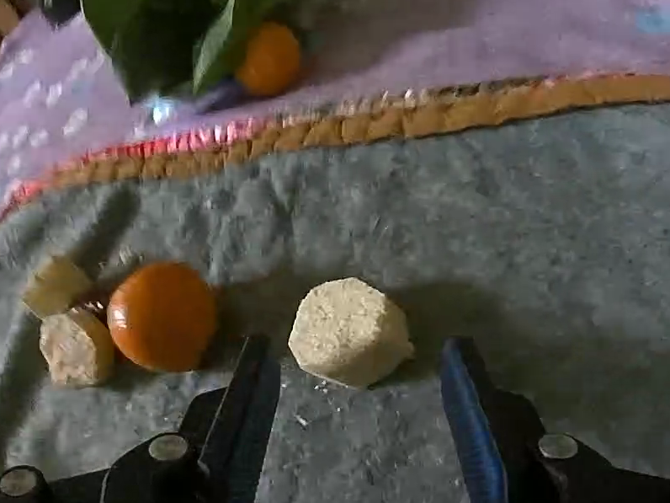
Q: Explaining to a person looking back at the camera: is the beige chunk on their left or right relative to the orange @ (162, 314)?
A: left
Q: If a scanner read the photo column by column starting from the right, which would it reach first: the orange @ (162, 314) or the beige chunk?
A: the beige chunk
